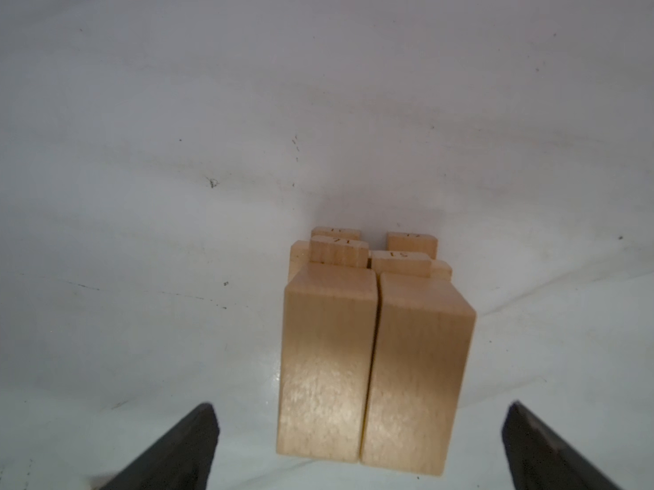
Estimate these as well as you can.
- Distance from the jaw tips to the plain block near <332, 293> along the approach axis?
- Approximately 1.6 centimeters.
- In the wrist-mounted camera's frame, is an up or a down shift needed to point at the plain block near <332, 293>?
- Head up to aim at the plain block near <332, 293>.
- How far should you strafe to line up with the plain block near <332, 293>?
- Something like 0.7 centimeters left.
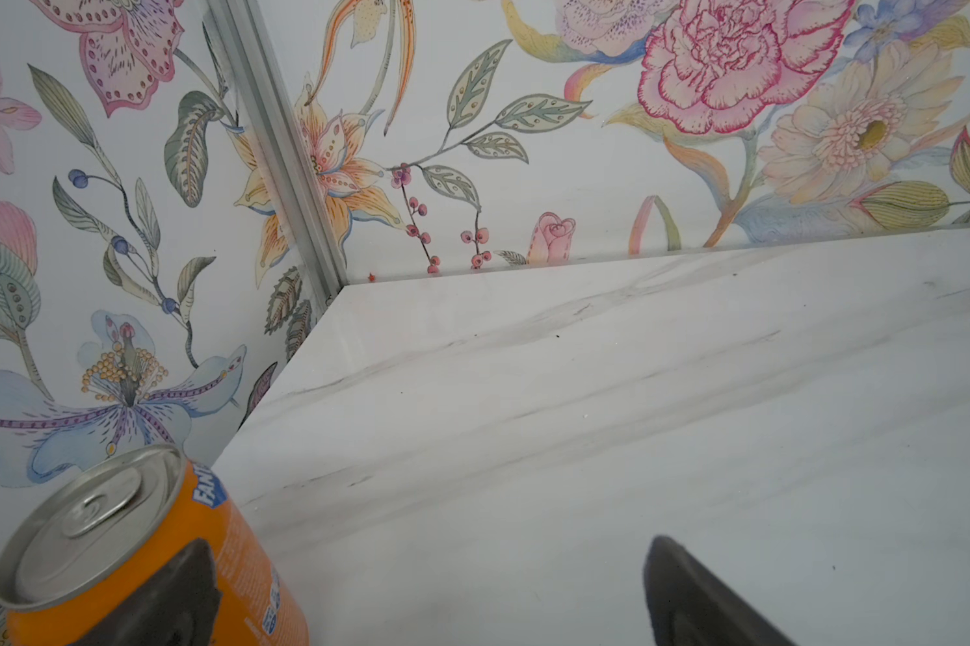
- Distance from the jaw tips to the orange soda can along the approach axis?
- Approximately 4.1 centimeters.
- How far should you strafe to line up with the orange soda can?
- Something like 9.0 centimeters left.
